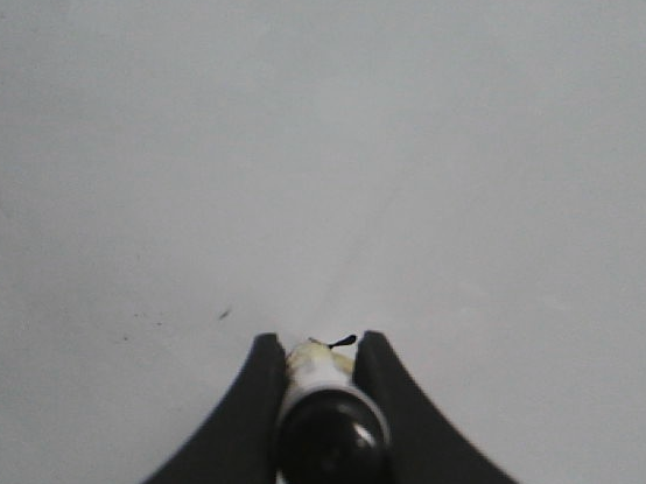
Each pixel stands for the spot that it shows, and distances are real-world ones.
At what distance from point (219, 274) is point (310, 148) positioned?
63 millimetres

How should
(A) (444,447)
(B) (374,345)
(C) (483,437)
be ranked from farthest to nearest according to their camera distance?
1. (C) (483,437)
2. (B) (374,345)
3. (A) (444,447)

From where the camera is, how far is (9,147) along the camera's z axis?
0.862 ft

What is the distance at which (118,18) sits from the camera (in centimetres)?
23.7

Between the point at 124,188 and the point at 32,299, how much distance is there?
0.219 ft

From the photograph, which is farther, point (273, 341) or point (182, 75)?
point (182, 75)

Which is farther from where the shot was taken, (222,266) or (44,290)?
(44,290)

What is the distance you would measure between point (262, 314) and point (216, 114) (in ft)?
0.266

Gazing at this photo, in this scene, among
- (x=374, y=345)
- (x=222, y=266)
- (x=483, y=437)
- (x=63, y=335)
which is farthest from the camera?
(x=63, y=335)

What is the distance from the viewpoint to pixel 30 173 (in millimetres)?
256

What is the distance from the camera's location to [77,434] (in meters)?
0.248

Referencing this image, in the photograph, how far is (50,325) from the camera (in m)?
0.251

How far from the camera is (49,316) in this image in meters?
0.252

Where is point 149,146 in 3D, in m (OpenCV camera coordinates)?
(-0.073, -0.040, 0.239)

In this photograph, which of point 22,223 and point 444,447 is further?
point 22,223

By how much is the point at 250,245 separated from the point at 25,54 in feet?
0.466

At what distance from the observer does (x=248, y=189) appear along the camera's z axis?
22.0cm

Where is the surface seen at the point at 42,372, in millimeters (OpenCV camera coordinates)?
(-122, 57, 254)

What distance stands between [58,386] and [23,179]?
9.3 centimetres

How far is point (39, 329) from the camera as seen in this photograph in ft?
0.834

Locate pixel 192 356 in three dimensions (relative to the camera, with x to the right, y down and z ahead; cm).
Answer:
(-5.3, 4.6, 23.4)

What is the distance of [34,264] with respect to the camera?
10.05 inches
